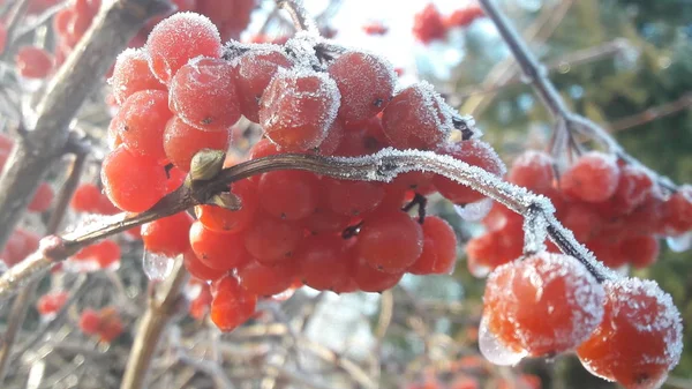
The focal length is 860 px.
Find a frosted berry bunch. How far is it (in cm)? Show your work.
Location: (281, 203)
Opposite edges: (119, 110), (482, 196)
Size in the image = √((482 - 119)² + (196 - 110)²) = 373 px
Real size ≈ 4.1 cm
Distance from the camera = focal length · real size / size in the image = 860 · 4.1 / 373 = 9.5 cm
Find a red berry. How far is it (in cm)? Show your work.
Location: (542, 304)
Opposite edges: (483, 307), (603, 300)
Size in the image = √((603 - 483)² + (307 - 300)²) = 120 px
Real size ≈ 1.1 cm
Distance from the camera = focal length · real size / size in the image = 860 · 1.1 / 120 = 7.9 cm
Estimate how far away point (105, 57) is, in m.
0.114
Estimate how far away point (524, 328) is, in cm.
7.6
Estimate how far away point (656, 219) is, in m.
0.138
